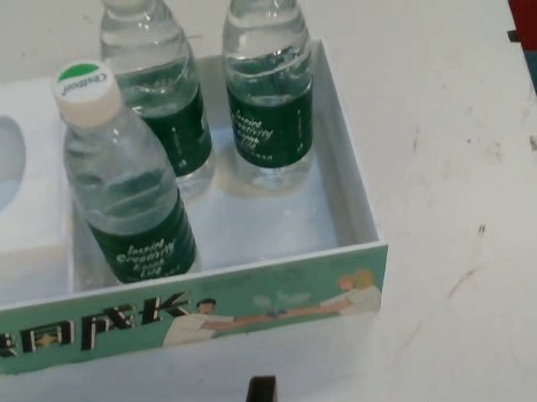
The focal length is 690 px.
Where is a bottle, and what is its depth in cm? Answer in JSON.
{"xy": [266, 33], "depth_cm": 42.6}
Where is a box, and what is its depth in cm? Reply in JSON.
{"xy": [250, 228], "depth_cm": 53.1}
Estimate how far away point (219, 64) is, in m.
0.53
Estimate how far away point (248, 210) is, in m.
0.54
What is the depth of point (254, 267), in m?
0.42
